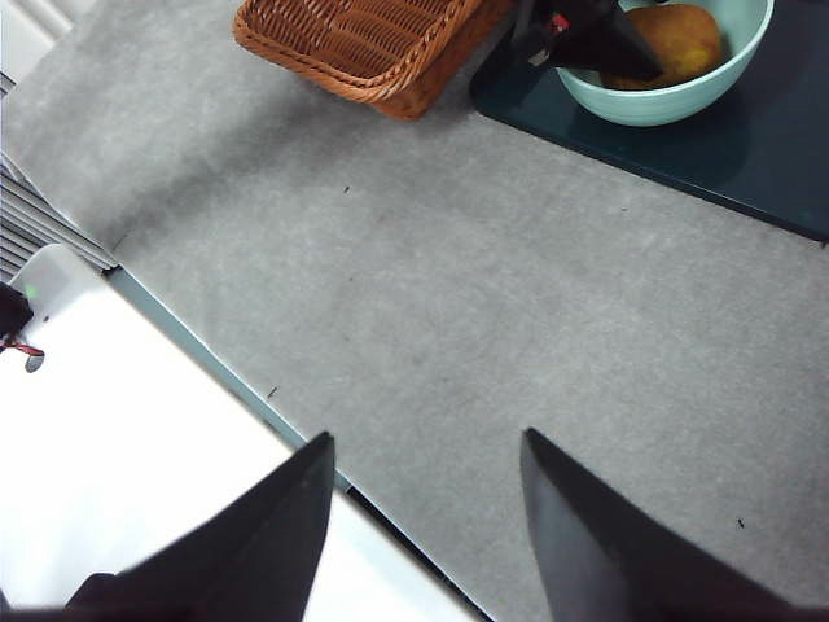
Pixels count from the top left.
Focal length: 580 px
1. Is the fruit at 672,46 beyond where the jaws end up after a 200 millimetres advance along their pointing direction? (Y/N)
Y
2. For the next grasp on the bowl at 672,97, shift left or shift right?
right
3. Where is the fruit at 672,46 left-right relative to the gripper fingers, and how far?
right by 14.0 centimetres
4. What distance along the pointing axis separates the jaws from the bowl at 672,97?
about 22.4 centimetres
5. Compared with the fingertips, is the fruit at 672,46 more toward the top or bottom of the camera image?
top
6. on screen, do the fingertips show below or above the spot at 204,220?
below
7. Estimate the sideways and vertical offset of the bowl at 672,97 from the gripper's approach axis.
right by 13.0 centimetres, up by 6.4 centimetres
